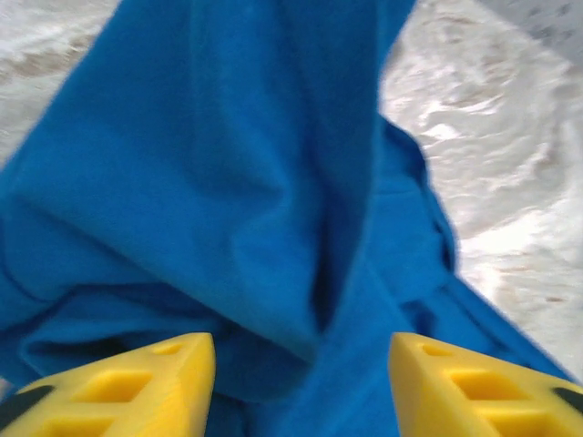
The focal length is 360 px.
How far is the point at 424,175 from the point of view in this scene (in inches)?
11.08

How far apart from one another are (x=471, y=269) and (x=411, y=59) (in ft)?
0.761

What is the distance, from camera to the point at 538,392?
6.1cm

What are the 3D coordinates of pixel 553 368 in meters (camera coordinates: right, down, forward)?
(0.181, 0.105, 0.248)

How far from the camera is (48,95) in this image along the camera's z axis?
11.14 inches

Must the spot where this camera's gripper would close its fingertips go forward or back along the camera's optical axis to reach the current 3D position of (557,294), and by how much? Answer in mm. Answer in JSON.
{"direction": "forward", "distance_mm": 197}

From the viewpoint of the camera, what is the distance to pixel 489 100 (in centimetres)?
37.5

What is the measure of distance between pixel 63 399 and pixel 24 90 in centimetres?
31.2

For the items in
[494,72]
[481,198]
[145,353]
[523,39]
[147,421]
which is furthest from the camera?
[523,39]

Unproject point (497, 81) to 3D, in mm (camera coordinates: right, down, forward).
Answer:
(223, -152, 391)

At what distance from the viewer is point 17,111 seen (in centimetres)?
27.2

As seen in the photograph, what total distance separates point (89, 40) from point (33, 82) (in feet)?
0.206

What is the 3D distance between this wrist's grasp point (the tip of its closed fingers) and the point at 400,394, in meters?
0.026

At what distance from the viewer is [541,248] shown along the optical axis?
0.307 metres

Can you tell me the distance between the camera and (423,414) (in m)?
0.070

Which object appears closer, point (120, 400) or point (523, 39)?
point (120, 400)

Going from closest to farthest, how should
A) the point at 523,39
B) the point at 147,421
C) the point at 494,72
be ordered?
the point at 147,421, the point at 494,72, the point at 523,39

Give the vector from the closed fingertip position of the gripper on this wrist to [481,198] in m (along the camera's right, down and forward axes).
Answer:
(0.164, -0.053, 0.224)

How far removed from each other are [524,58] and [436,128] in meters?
0.184

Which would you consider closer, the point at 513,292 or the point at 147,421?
the point at 147,421

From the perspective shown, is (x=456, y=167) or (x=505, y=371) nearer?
(x=505, y=371)

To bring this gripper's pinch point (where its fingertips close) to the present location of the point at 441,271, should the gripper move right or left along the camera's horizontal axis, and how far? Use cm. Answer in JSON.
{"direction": "right", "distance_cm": 10.1}

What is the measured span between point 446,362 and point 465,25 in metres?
0.471

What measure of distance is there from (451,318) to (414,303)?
0.107 feet

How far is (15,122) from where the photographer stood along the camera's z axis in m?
0.268

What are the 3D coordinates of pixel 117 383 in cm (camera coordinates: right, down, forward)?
(-3.6, 3.3, 7.2)

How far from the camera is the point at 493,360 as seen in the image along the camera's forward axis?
73mm
